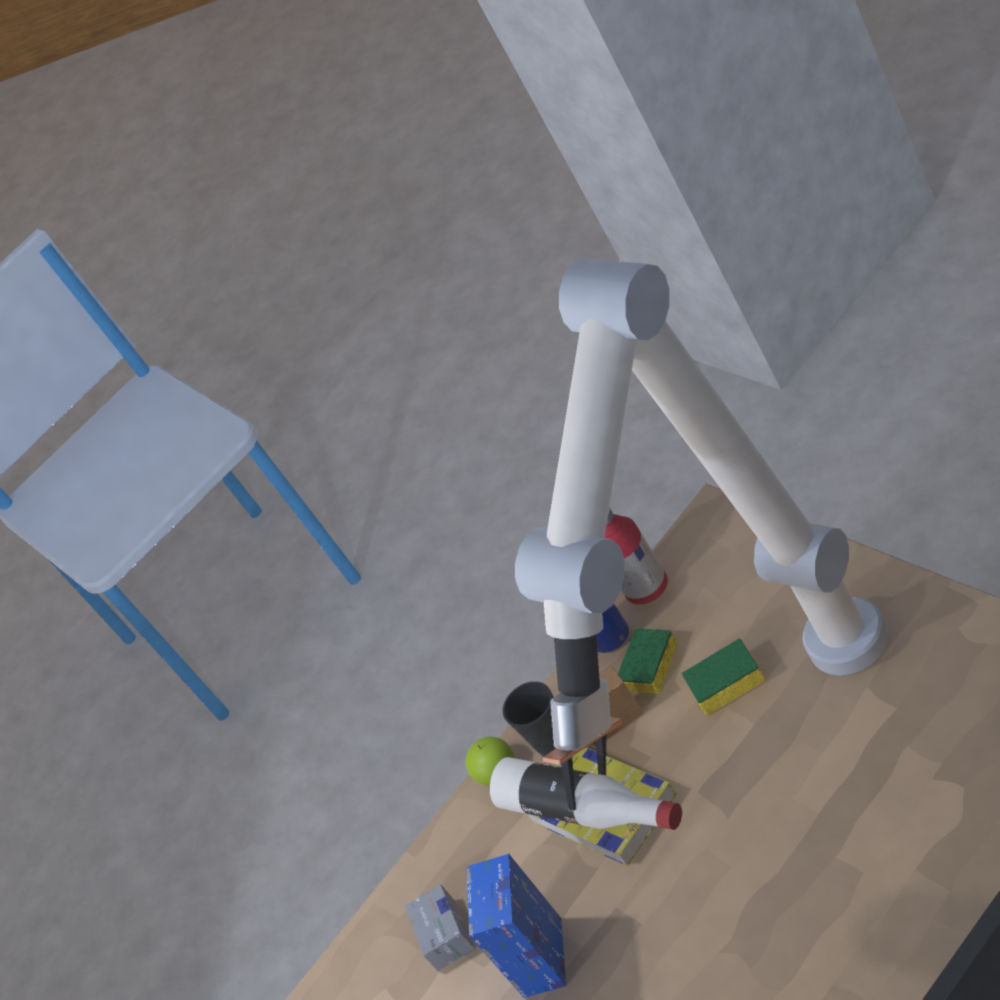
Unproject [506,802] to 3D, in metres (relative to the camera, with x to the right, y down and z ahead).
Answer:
(0.008, 0.350, 2.511)

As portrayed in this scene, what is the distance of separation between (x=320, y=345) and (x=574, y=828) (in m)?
2.304

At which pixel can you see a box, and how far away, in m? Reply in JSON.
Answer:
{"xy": [515, 926], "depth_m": 2.638}

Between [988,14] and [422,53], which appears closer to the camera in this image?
[988,14]

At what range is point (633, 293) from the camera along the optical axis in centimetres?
232.7

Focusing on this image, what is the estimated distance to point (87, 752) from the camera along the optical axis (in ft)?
14.514

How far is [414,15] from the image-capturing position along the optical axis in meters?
5.708

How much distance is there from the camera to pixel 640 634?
3.024m

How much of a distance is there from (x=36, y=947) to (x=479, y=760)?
153.3 centimetres

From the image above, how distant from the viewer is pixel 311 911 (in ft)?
12.788

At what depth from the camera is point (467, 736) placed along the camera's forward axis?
4.005m

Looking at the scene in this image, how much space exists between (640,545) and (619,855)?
462 millimetres

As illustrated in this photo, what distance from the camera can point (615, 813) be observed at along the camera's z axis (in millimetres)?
2433

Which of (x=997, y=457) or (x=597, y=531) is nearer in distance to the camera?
(x=597, y=531)

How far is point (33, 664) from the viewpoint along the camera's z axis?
15.345 ft

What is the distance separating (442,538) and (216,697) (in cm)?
55.0

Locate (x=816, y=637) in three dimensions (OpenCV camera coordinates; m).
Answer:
(0.420, 0.182, 2.880)

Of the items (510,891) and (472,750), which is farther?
(472,750)

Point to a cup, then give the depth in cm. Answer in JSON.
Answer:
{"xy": [531, 715], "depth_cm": 298.3}
